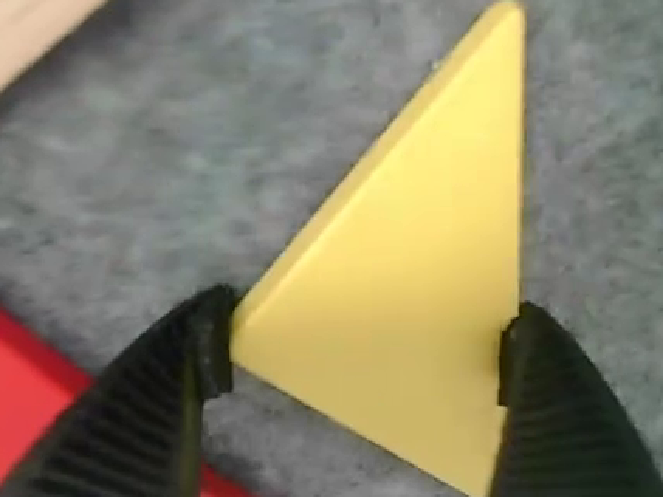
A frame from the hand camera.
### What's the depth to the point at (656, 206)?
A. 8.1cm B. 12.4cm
B

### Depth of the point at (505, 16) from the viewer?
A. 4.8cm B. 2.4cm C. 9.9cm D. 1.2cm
C

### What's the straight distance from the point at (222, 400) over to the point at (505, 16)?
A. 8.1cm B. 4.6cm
A

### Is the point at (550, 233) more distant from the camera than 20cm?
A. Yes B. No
B

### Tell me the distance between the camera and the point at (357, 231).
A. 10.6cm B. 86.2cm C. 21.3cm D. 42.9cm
A

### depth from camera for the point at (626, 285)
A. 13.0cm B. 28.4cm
A

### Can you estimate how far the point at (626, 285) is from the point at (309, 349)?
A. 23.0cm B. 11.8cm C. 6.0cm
C

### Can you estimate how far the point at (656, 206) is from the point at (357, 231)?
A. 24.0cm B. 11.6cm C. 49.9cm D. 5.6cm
D

